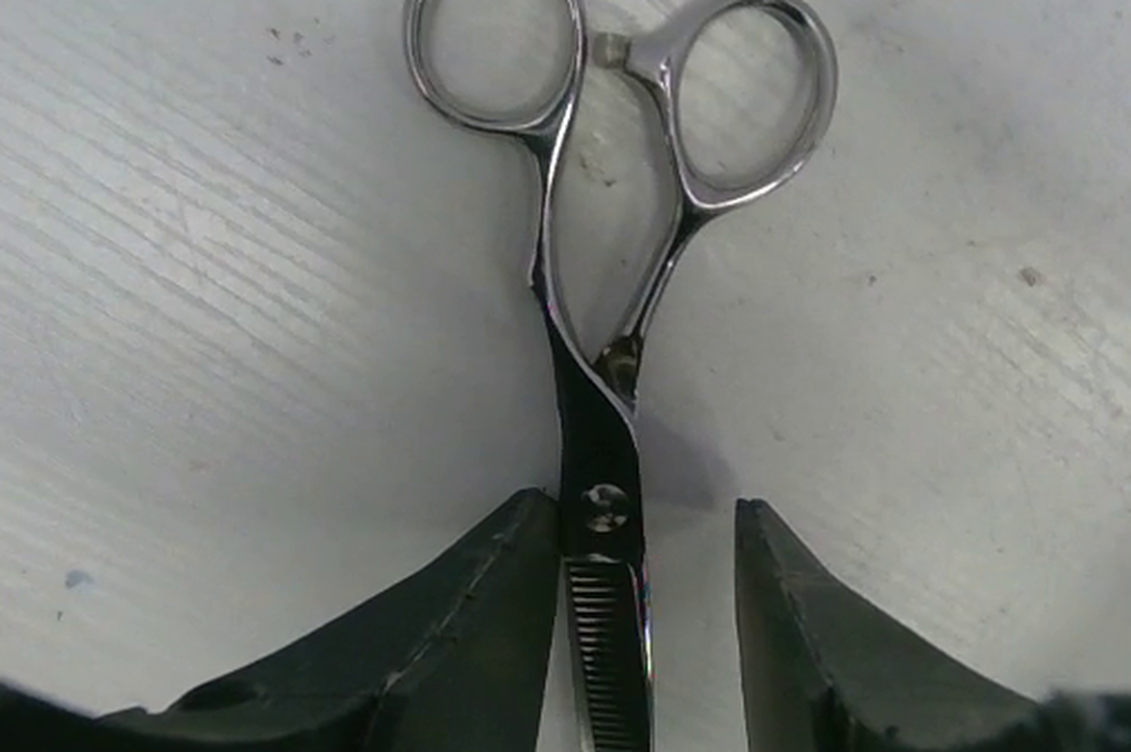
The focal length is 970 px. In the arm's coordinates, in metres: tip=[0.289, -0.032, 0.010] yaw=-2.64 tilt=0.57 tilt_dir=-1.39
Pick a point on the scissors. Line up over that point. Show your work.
Scissors: pixel (597, 381)
Where the gripper would land: (640, 515)
Gap right in the picture ~ -0.006 m
Gap up in the picture ~ 0.022 m
Picture right, in the arm's axes = (cos(yaw), sin(yaw)) = (cos(-2.64), sin(-2.64)) = (-0.877, -0.481)
Picture up, in the arm's axes = (-sin(yaw), cos(yaw)) = (0.481, -0.877)
Move = gap right * picture right + gap up * picture up = -0.006 * (-0.877, -0.481) + 0.022 * (0.481, -0.877) = (0.016, -0.016) m
New position = tip + move = (0.289, -0.032) + (0.016, -0.016) = (0.305, -0.048) m
Distance to move = sqrt(0.016**2 + (-0.016)**2) = 0.023 m
Lined up before moving (within 0.02 m)? 0.023 >= 0.02, so no
